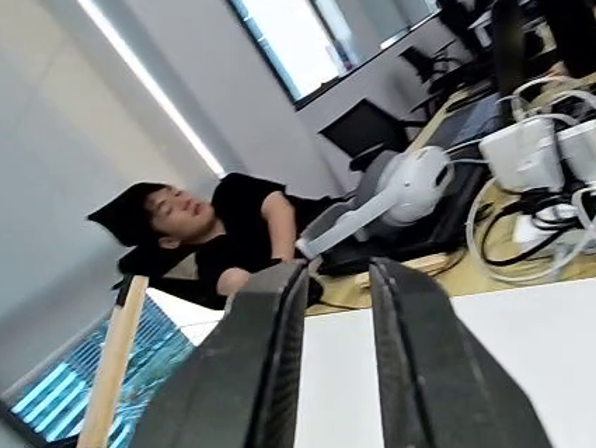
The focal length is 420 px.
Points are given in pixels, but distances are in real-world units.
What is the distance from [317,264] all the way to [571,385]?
1.590 feet

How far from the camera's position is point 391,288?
7.8 cm

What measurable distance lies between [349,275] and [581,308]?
377 mm

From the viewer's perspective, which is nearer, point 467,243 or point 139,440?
point 139,440

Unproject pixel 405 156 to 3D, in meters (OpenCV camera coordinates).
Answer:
(0.165, -0.103, 0.642)

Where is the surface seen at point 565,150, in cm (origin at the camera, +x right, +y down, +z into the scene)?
(29.4, -8.0, 44.8)

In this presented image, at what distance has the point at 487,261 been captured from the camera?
18.83 inches

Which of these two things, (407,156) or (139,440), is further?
(407,156)

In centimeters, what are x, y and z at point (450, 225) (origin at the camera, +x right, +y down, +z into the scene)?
(21.2, 0.2, 57.3)

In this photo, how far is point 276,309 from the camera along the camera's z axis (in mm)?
74

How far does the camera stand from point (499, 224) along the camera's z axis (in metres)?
0.531

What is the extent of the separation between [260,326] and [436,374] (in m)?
0.029

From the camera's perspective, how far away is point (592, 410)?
263 mm

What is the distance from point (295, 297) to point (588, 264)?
0.411 m

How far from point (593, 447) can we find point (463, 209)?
38.9 cm

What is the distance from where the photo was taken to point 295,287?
0.270 feet

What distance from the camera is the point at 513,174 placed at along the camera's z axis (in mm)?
503

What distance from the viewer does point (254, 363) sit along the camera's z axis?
6.4cm

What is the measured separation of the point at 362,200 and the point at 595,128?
0.307m

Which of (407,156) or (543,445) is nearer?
(543,445)

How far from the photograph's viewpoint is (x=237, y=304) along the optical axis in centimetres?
7.6
